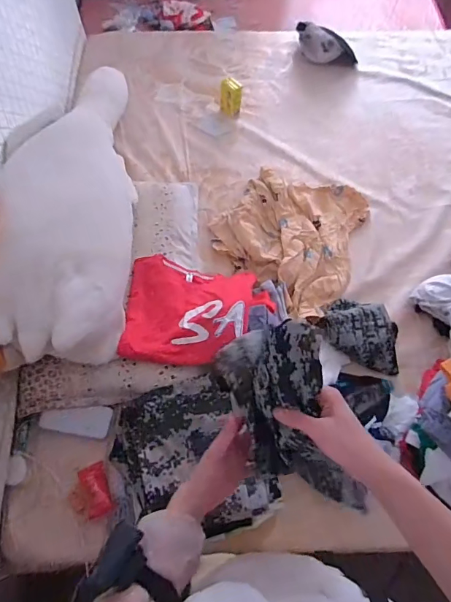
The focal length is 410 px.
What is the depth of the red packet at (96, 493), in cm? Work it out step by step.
Edge pixels: (89, 465), (103, 516)
True span: about 11.1 cm
Span in pixels = sqrt((103 - 89)^2 + (516 - 465)^2) = 53 px
Depth = focal length * true span / span in pixels = 410 * 11.1 / 53 = 85.9 cm
